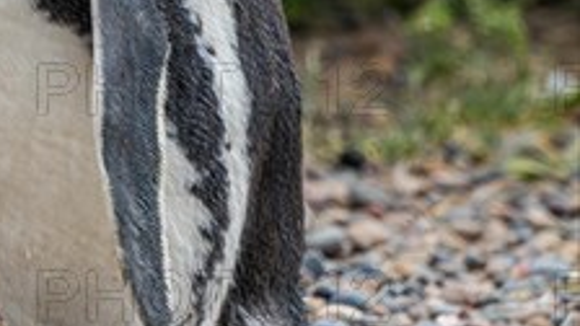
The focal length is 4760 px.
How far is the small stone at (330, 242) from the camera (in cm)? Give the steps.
Edge pixels: (306, 242), (349, 242)
Actual span ≈ 9.4 cm
Span in the image = 349 - 306 = 43 px
Depth = focal length × actual span / span in the image = 4760 × 9.4 / 43 = 1040.6 cm
